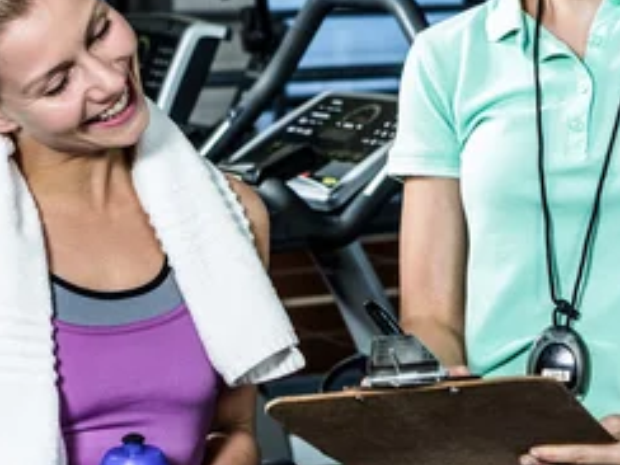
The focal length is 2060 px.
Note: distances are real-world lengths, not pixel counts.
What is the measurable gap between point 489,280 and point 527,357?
0.22 feet

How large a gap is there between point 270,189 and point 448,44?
1.09m

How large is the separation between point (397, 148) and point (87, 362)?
30 cm

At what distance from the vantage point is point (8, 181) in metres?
1.46

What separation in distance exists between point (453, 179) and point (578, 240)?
0.48 feet

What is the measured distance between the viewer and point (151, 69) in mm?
3341

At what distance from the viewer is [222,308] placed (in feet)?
4.90

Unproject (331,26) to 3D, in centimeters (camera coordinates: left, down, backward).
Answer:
(-10, -100, -1003)

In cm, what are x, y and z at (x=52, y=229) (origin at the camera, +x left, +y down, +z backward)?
(19, 0, -150)

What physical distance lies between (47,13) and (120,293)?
0.68ft

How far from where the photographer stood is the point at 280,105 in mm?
7256

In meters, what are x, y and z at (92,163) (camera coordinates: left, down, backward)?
(0.16, -0.05, -1.53)

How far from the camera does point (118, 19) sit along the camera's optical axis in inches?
57.9

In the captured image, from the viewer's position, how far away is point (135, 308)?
148 cm

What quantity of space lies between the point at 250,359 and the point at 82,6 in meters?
0.28

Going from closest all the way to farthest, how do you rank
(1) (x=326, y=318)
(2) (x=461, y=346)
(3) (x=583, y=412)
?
(3) (x=583, y=412) → (2) (x=461, y=346) → (1) (x=326, y=318)

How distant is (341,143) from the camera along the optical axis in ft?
9.18

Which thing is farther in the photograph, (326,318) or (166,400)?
(326,318)

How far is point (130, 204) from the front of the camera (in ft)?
5.04

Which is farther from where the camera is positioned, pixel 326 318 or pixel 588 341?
pixel 326 318

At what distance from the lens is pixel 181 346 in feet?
4.89

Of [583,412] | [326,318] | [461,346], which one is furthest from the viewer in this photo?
[326,318]
